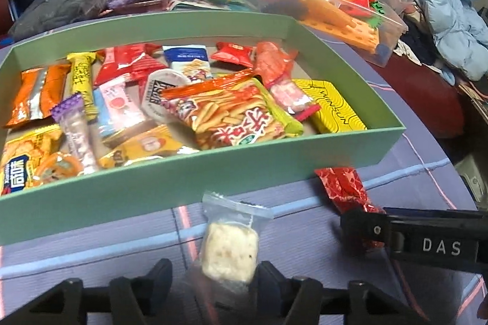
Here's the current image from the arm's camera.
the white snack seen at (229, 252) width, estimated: 0.034 m
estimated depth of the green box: 0.157 m
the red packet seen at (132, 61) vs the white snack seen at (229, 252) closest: The white snack
